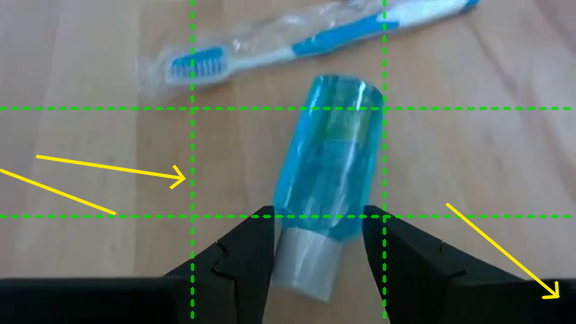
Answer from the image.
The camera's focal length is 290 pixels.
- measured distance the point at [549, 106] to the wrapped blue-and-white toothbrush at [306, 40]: 12.3 centimeters
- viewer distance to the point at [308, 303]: 10.6 centimeters
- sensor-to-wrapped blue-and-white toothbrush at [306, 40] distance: 15.1 centimeters
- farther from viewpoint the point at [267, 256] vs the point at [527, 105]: the point at [527, 105]
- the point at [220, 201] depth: 12.0 centimeters
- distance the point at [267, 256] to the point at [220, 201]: 4.0 centimeters
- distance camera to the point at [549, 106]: 13.9 centimeters
